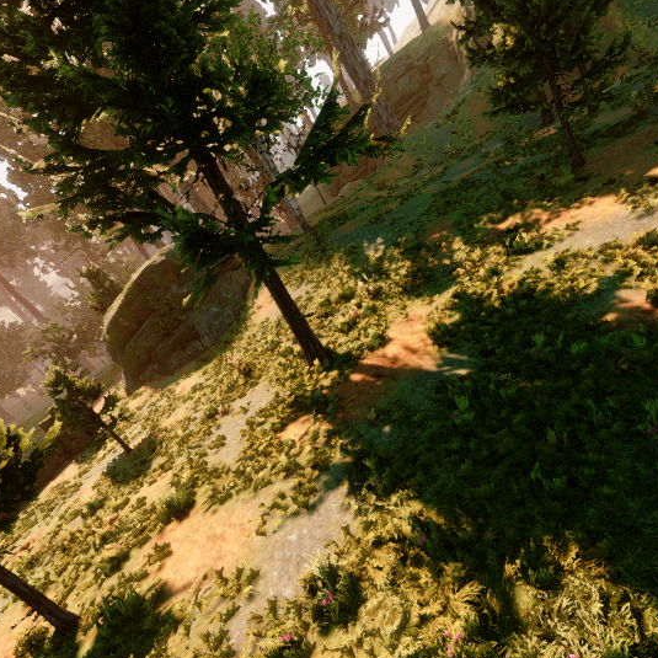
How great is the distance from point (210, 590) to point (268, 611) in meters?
1.28

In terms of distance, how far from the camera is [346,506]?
6.05m

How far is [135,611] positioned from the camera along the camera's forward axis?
590cm

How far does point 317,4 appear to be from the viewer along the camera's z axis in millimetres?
27796

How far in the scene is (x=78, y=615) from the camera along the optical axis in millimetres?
6456

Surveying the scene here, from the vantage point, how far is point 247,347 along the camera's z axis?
16206mm

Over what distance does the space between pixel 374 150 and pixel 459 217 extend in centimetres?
618

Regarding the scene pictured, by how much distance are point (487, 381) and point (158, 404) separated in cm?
1430

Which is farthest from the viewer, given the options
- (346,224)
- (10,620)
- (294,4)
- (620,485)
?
(294,4)

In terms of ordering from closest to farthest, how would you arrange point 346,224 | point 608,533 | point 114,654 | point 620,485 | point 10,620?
point 608,533 < point 620,485 < point 114,654 < point 10,620 < point 346,224

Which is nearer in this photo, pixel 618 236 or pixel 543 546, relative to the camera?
pixel 543 546

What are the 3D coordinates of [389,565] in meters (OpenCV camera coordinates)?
(0.77, 3.02, 4.83)

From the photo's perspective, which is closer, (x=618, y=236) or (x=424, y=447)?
(x=424, y=447)

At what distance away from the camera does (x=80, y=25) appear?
299 inches

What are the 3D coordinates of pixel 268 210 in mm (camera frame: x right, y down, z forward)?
(-1117, -2176, 7515)

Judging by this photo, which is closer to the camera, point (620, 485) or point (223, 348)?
point (620, 485)

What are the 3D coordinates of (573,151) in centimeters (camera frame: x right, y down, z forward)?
(728, -522, 1184)

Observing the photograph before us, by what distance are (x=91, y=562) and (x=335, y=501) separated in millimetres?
5470

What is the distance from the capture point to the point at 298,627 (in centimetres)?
452

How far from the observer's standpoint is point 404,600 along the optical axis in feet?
14.0

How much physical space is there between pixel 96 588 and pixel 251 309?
13.3 meters

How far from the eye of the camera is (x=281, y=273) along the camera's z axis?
62.3 ft

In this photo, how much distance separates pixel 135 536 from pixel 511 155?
17.8 metres
